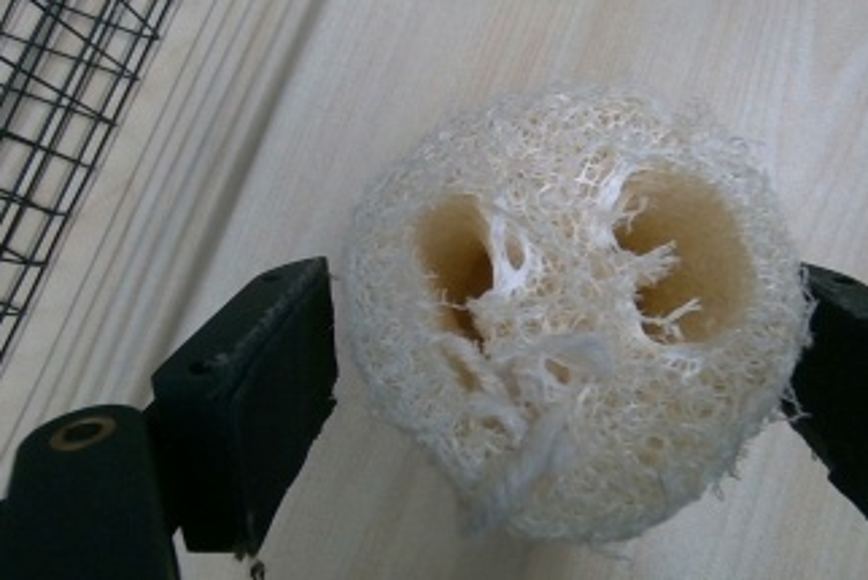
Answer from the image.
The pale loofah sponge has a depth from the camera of 0.075m.
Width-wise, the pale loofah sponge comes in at 0.058m.
